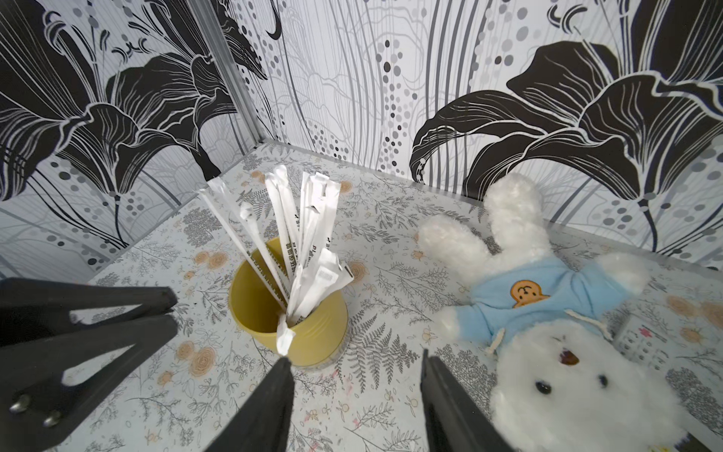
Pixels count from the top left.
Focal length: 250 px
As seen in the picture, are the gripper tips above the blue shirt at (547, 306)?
no
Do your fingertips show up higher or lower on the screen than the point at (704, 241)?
lower
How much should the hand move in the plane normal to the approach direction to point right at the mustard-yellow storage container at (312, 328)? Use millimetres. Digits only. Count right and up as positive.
-48, -114
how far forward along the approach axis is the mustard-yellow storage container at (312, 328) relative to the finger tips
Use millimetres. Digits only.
125
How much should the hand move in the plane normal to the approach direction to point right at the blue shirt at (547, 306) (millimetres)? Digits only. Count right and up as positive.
+203, -106
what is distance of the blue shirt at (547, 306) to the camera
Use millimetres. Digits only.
273
